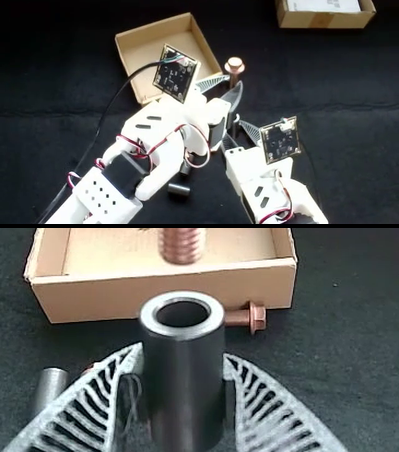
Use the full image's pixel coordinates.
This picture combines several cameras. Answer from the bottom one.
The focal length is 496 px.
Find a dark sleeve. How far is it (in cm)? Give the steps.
Location: (181, 375)
Opposite edges: (142, 375), (223, 375)
Size in pixels = 223 - 142 = 81 px
Actual size ≈ 1.9 cm
Depth = focal length * actual size / size in pixels = 496 * 1.9 / 81 = 11.6 cm
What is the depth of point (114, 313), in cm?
30.5
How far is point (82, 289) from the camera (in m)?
0.286
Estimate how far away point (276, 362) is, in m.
0.295
